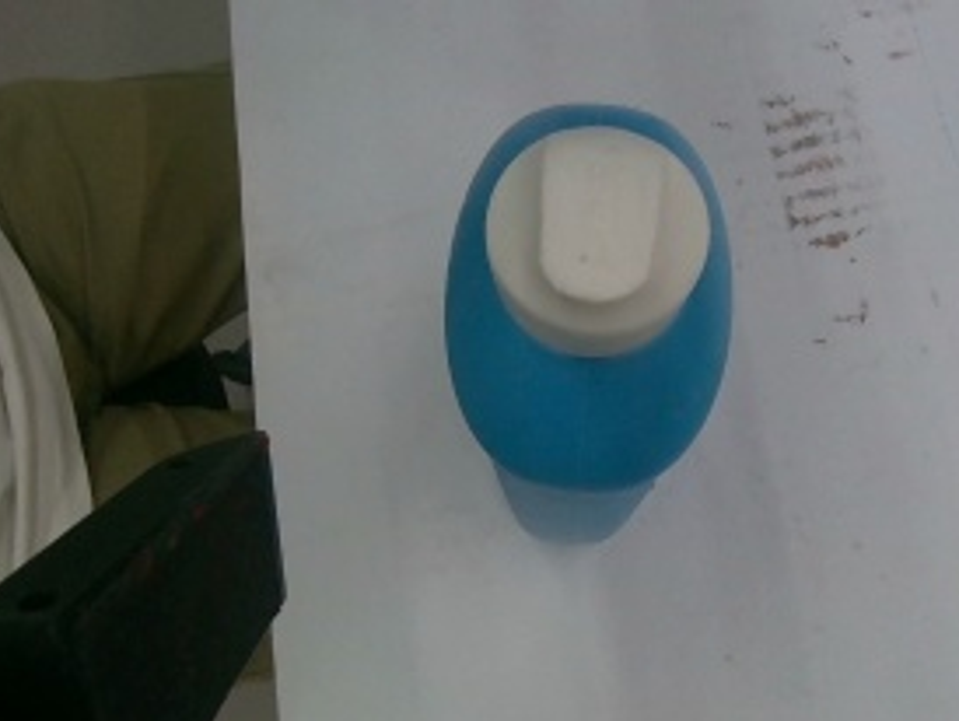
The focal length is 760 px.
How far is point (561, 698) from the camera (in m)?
0.28
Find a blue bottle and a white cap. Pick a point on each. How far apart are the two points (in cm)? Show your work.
Blue bottle: at (586, 288), depth ~ 9.8 cm
White cap: at (596, 215), depth ~ 10.0 cm
Difference in the image plane ~ 1.0 cm
Depth difference = 10.0 - 9.8 = 0.2 cm
Total distance = sqrt(difference in the image plane**2 + depth difference**2) = sqrt(1.0**2 + 0.2**2) = 1.0 cm
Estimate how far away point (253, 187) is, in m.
0.32
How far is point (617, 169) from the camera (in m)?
0.10
